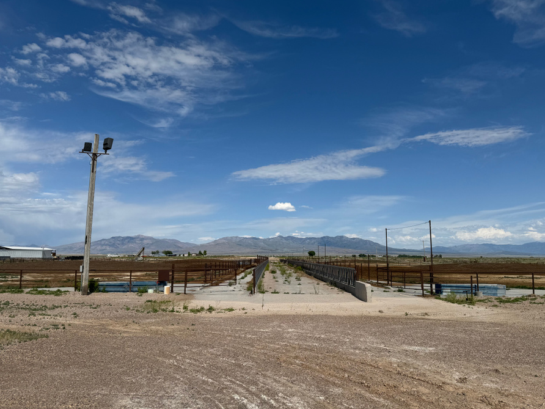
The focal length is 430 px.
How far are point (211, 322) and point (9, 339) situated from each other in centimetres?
584

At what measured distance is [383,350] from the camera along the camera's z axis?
9867 mm

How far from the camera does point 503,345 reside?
1033cm

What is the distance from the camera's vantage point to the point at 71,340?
1066 cm

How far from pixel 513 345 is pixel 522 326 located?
3.57 m

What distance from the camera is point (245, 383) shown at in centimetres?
716

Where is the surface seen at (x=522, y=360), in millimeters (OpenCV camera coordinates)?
(5168, 3225, 8850)

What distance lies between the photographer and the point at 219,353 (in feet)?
31.4

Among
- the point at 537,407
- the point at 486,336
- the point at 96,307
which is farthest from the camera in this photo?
the point at 96,307

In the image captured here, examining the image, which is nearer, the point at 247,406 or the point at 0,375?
the point at 247,406

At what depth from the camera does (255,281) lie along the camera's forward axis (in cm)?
2227

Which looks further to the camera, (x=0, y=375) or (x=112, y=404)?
(x=0, y=375)

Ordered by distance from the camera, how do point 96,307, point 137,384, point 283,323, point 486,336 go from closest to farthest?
1. point 137,384
2. point 486,336
3. point 283,323
4. point 96,307

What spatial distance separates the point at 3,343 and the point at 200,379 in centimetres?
566

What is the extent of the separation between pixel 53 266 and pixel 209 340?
64499 millimetres

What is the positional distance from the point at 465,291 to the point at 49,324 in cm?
2098

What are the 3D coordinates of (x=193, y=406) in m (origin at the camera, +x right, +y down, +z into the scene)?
(-1.12, 2.87, 6.07)

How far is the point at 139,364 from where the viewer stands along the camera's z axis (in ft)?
27.8

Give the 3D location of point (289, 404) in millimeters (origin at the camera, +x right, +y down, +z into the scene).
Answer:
(250, 2879, 6141)

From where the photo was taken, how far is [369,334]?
12068 mm

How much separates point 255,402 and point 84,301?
15.6 m

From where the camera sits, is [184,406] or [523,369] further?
[523,369]

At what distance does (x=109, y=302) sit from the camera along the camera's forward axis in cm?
1937
